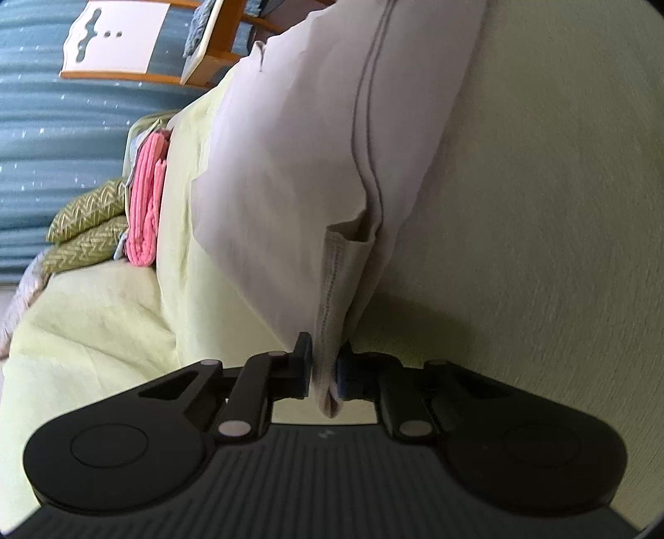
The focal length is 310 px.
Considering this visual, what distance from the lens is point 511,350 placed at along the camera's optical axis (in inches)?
3.26

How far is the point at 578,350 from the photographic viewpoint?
0.203 feet

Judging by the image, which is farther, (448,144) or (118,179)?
(118,179)

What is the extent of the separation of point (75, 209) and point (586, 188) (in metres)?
1.201

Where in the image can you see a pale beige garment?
(291, 166)

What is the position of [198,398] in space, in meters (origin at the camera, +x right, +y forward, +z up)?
(-0.034, 0.072, -0.036)

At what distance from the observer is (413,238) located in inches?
4.59

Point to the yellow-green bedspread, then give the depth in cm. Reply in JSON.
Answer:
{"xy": [540, 207], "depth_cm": 7.5}

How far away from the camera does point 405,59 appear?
0.110 metres

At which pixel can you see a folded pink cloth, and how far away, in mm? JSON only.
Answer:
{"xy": [145, 207], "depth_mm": 840}

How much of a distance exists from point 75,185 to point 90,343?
1.106 meters

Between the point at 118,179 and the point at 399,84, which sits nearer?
the point at 399,84

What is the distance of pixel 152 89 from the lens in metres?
1.207

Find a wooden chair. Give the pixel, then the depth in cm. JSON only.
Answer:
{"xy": [208, 54], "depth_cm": 64.2}

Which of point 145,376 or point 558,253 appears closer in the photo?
point 558,253

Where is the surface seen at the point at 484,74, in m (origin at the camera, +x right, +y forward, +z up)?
(0.056, 0.084, 0.067)

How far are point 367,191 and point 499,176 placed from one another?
2.34 inches

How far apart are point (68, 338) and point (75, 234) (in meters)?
0.477

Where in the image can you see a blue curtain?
(62,125)

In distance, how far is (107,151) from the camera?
46.87 inches

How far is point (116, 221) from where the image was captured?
0.861m

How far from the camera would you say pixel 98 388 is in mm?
431
